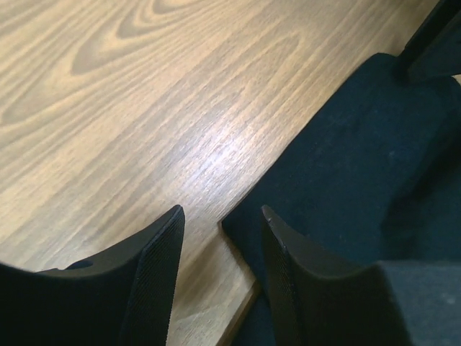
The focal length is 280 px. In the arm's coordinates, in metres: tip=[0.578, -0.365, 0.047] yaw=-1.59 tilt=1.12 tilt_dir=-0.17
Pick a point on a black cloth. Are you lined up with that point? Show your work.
Black cloth: pixel (365, 182)
Where the gripper would land if lowered straight down: (211, 211)
Offset right in the image ≈ 0.109 m
Offset up in the image ≈ 0.021 m
Image right, in the arm's axes = (cos(yaw), sin(yaw)) = (cos(-1.59), sin(-1.59)) = (-0.019, -1.000)
Image up, in the arm's axes = (-sin(yaw), cos(yaw)) = (1.000, -0.019)
Move = offset right × image right + offset up × image up = 0.109 × (-0.019, -1.000) + 0.021 × (1.000, -0.019) = (0.019, -0.109) m
Goal = tip + move = (0.578, -0.365) + (0.019, -0.109) = (0.597, -0.474) m
Length of the move = √(0.019² + (-0.109)²) = 0.111 m
Lined up (within 0.02 m)? 0.111 ≥ 0.02, so no
